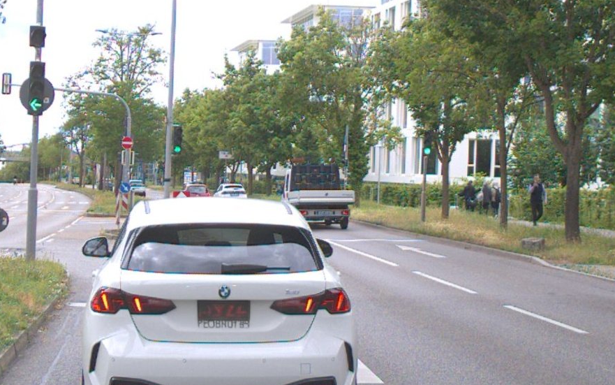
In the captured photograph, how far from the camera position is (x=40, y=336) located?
38.2ft

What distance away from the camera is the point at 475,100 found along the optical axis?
39.7 m

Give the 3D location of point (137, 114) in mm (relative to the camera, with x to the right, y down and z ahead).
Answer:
(-9436, -4100, 62196)

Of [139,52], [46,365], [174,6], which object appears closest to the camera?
[46,365]

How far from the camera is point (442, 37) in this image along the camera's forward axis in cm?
3152

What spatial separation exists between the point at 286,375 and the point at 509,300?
34.0 feet

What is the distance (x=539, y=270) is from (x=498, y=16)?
9.12 metres

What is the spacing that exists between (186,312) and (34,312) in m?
6.33

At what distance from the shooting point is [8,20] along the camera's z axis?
37.1 feet

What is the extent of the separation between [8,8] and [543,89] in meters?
21.2

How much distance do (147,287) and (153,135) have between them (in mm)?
57312

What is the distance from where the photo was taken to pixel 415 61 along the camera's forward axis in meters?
35.7

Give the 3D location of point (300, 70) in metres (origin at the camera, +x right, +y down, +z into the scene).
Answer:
(-0.37, -6.15, 59.71)

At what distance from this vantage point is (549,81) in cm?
3054

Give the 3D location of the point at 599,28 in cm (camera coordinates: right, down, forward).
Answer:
(734, -394, 2909)

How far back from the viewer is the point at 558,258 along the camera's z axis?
988 inches

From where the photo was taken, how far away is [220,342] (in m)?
6.56

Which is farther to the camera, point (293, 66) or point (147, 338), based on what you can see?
point (293, 66)

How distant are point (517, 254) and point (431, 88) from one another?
9.57 m

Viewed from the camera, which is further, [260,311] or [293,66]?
[293,66]

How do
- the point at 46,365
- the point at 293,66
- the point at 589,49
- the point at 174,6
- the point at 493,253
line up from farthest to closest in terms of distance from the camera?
the point at 293,66 > the point at 174,6 > the point at 589,49 > the point at 493,253 > the point at 46,365

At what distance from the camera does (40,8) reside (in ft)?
60.9
